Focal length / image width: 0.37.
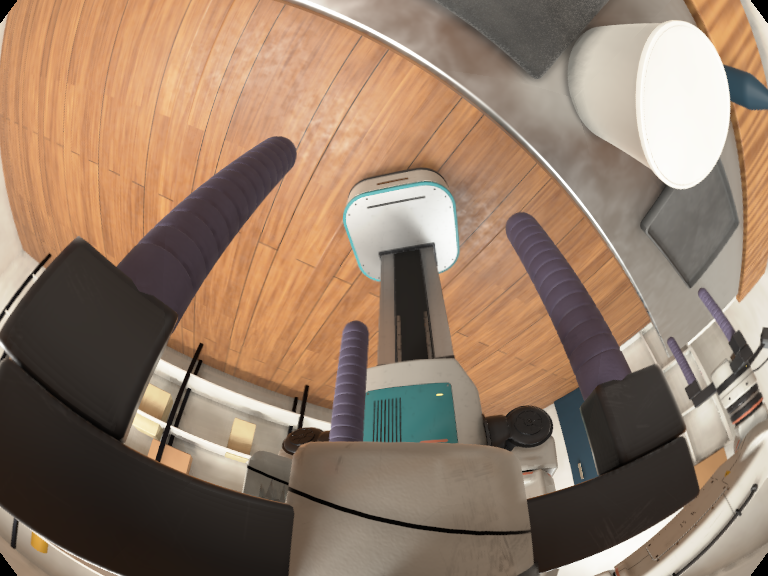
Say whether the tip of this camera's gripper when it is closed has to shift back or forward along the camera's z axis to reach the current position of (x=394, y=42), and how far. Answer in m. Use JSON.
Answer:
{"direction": "forward", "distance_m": 0.130}

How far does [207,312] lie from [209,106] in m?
1.636

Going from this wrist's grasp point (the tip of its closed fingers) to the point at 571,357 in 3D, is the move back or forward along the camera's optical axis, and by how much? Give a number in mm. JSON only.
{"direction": "back", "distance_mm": 68}

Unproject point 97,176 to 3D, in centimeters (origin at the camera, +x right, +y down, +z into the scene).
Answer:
(-203.6, -79.2, 112.8)

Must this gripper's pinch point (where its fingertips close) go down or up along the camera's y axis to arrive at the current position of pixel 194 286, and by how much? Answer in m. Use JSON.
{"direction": "down", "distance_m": 0.023}

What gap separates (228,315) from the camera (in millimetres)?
2049

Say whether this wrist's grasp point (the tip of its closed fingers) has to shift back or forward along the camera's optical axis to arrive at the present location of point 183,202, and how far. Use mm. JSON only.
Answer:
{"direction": "back", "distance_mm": 89}

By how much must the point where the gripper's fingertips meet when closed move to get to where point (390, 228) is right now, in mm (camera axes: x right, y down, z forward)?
(27, -239, 1081)

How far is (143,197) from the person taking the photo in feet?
4.267

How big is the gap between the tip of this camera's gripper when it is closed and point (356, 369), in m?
0.070

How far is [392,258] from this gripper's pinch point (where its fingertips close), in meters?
1.129

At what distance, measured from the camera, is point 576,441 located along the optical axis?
8.623 ft

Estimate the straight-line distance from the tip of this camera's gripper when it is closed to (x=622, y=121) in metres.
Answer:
0.337

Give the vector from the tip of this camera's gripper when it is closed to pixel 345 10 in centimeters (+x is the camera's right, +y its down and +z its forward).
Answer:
(-5.2, -33.6, 9.5)

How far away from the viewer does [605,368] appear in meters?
0.058

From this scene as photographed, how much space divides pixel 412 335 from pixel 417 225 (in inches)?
20.49

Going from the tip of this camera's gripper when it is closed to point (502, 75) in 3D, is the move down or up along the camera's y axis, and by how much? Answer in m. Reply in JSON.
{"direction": "up", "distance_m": 0.272}

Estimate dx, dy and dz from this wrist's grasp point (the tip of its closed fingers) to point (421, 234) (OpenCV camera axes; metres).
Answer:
(0.167, -0.217, 1.099)

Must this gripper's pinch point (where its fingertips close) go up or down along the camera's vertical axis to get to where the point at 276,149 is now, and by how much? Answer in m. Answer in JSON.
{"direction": "up", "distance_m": 0.025}

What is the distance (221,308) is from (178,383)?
1224mm
